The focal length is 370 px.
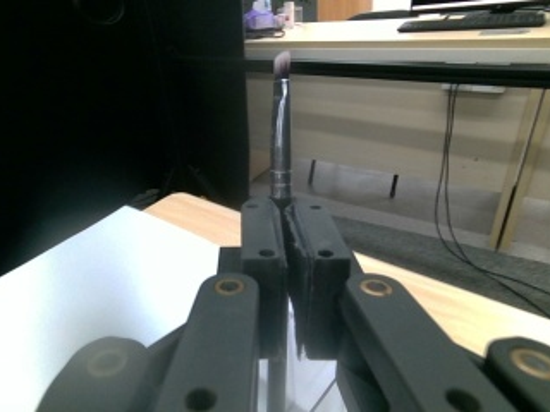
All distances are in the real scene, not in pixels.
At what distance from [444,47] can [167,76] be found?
2.971 ft

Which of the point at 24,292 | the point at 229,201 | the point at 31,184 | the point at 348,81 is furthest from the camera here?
the point at 229,201

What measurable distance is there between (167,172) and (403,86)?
0.92 meters

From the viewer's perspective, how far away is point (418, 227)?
1631mm

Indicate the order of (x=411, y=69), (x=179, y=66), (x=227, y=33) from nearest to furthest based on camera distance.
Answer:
(x=411, y=69) → (x=227, y=33) → (x=179, y=66)

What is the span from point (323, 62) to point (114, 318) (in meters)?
0.87

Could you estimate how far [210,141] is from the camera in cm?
141.1

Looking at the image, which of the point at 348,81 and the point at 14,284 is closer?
the point at 14,284

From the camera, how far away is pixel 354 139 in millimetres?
1509

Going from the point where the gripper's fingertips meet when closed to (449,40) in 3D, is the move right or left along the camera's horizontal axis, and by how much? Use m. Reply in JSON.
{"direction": "right", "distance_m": 0.513}

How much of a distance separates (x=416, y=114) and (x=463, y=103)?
14.5 centimetres

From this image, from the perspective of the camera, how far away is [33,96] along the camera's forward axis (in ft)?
3.13

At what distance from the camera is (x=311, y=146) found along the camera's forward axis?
163.7cm

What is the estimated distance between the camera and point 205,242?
1.569 ft

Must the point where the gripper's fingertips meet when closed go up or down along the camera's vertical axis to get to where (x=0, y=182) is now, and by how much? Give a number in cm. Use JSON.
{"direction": "up", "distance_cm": 6.7}

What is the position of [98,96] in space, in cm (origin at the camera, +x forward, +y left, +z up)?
(113.3, 55.4, 34.3)

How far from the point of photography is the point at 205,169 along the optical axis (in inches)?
59.37

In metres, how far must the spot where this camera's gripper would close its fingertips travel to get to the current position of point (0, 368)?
0.37

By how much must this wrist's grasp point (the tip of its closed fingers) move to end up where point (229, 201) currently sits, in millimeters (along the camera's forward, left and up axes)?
(1435, 193, 24)

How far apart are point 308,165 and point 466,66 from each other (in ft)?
4.48

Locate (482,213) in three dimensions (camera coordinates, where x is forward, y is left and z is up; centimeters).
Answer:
(163.4, -86.9, -3.3)

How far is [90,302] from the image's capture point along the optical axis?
0.40 meters

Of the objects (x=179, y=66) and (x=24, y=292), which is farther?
(x=179, y=66)

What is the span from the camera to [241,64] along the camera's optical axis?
1.16 metres

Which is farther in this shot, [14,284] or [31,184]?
[31,184]

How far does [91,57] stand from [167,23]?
289 millimetres

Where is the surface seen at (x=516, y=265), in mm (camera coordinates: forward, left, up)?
(1402, -866, -214)
